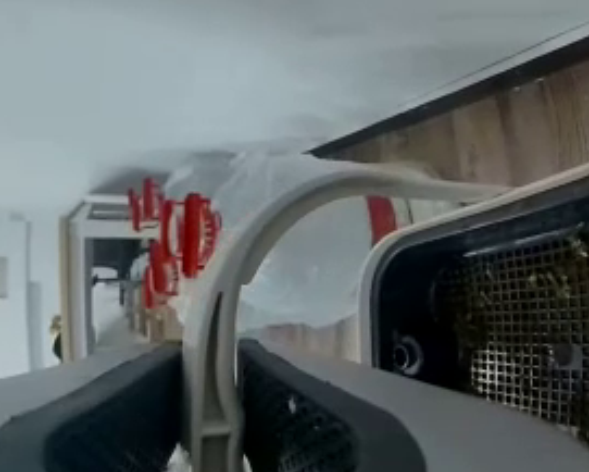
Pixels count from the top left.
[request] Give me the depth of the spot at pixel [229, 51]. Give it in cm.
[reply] Approximately 36.3 cm.
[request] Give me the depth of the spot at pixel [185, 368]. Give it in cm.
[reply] Approximately 10.1 cm.
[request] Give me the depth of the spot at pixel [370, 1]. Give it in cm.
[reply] Approximately 29.8 cm.
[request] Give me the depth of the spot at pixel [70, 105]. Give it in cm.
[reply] Approximately 42.8 cm.
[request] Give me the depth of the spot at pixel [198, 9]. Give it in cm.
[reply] Approximately 27.4 cm.
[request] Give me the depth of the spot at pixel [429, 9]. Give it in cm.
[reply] Approximately 31.7 cm.
